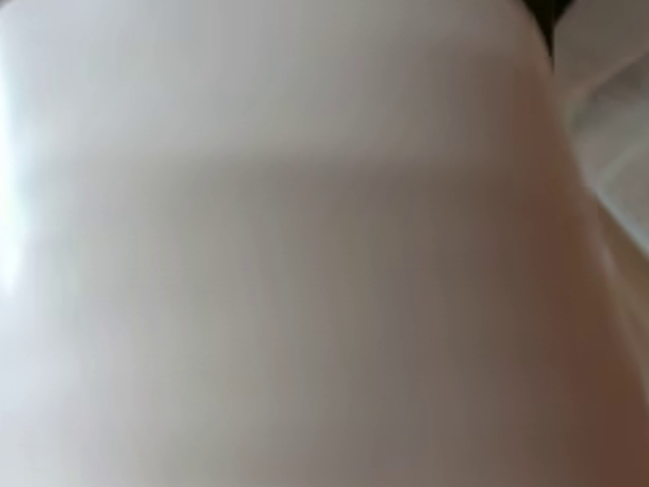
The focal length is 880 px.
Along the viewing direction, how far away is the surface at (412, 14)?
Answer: Estimated at 74 mm.
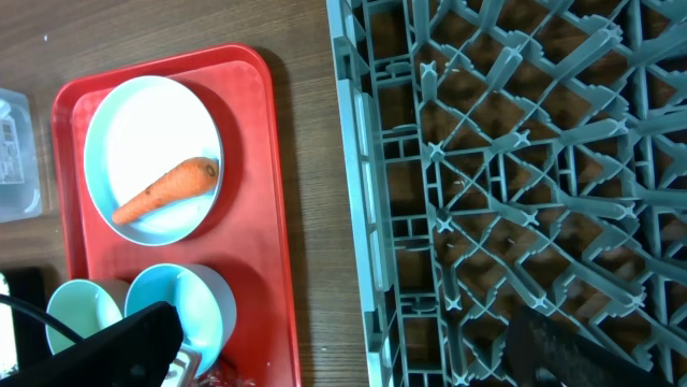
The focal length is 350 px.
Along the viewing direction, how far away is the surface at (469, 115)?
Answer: Estimated at 302 mm.
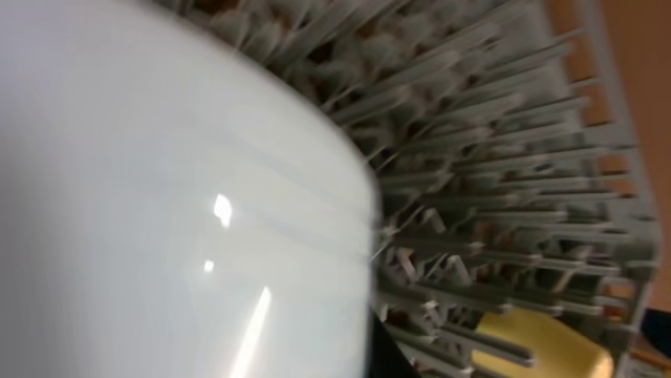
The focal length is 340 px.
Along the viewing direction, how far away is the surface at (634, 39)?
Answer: Estimated at 315 mm.
